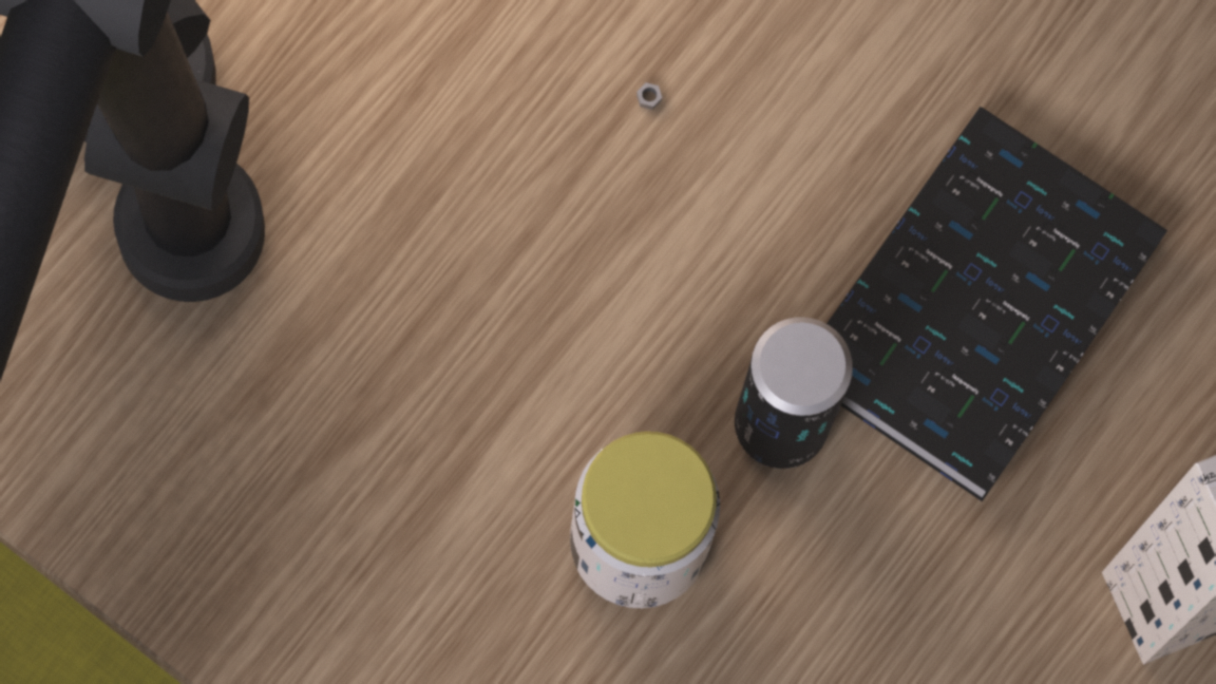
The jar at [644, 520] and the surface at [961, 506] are 0.22 meters apart.
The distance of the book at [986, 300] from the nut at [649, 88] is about 0.23 meters.
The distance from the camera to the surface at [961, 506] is 2.04 meters.
